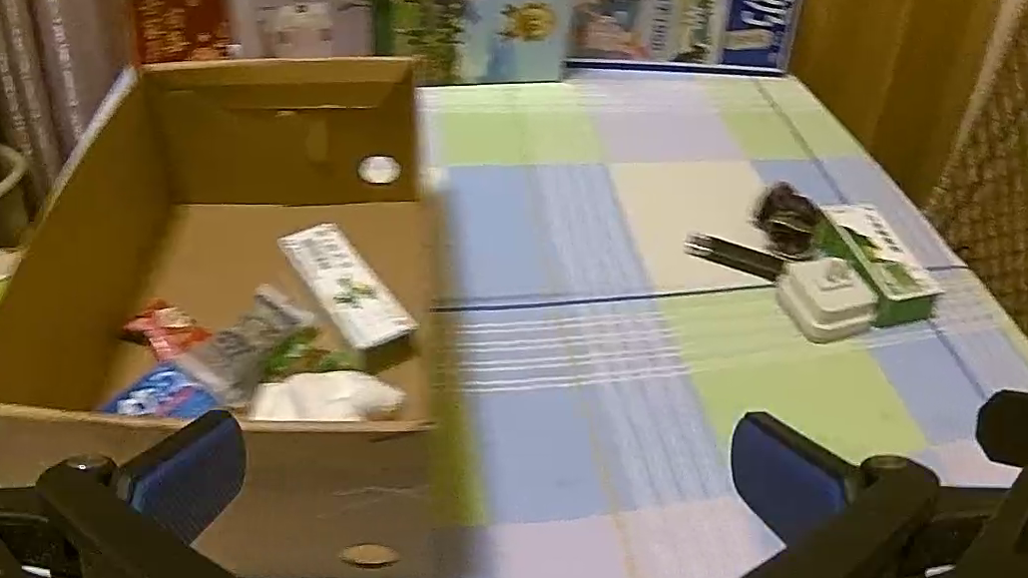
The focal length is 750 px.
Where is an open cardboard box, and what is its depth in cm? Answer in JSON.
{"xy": [299, 506], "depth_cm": 29.4}
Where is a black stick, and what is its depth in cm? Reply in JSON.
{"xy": [729, 253], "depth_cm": 56.3}
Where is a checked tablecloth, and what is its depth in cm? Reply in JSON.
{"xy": [608, 344], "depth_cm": 49.5}
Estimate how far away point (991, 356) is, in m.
0.48
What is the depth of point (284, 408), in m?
0.39
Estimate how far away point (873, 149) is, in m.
1.08
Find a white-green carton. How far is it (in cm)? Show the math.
Pixel: (347, 286)
Opposite edges: (321, 310), (373, 268)
Size in the image = √((373 - 321)² + (310 - 268)²) = 67 px
True size ≈ 4.5 cm
Distance from the camera = focal length · true size / size in the image = 750 · 4.5 / 67 = 50.4 cm
